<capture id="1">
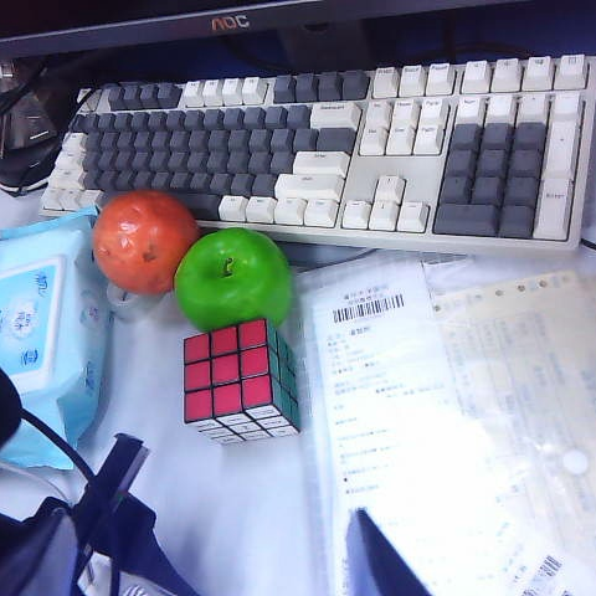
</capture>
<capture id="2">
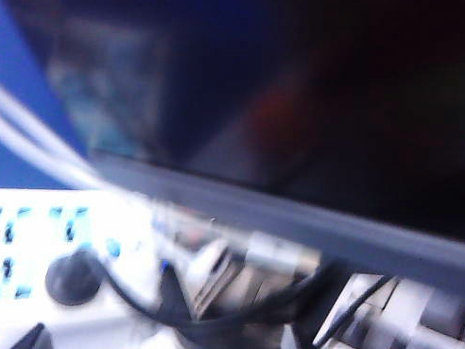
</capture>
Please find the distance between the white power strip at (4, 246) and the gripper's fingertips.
26.3 centimeters
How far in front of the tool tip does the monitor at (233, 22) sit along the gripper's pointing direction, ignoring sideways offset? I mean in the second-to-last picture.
27.4 centimeters
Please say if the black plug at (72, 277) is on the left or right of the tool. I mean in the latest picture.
left
